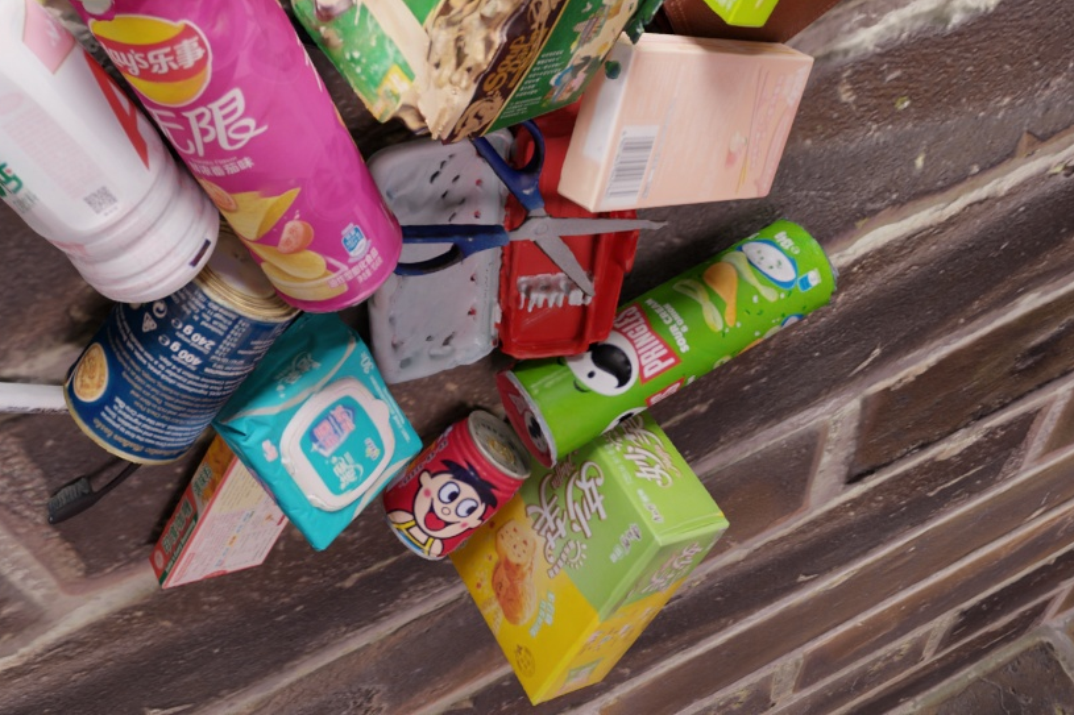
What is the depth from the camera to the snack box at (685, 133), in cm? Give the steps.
Opposite edges: (575, 121), (793, 121)
Actual size across the line of sight ≈ 11.3 cm
Size in the image = 793 - 575 = 218 px
Focal length ≈ 1210 px
Depth = focal length × actual size / size in the image = 1210 × 11.3 / 218 = 62.7 cm
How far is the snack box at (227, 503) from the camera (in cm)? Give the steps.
Opposite edges: (235, 455), (162, 588)
Actual size across the line of sight ≈ 9.7 cm
Size in the image = √((235 - 162)² + (588 - 455)²) = 152 px
Depth = focal length × actual size / size in the image = 1210 × 9.7 / 152 = 77.2 cm
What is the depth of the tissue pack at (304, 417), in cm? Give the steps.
Opposite edges: (261, 358), (379, 494)
Actual size across the line of sight ≈ 10.5 cm
Size in the image = √((379 - 261)² + (494 - 358)²) = 180 px
Depth = focal length × actual size / size in the image = 1210 × 10.5 / 180 = 70.6 cm
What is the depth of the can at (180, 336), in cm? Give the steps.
Opposite edges: (249, 254), (97, 444)
Actual size across the line of sight ≈ 12.3 cm
Size in the image = √((249 - 97)² + (444 - 254)²) = 243 px
Depth = focal length × actual size / size in the image = 1210 × 12.3 / 243 = 61.2 cm
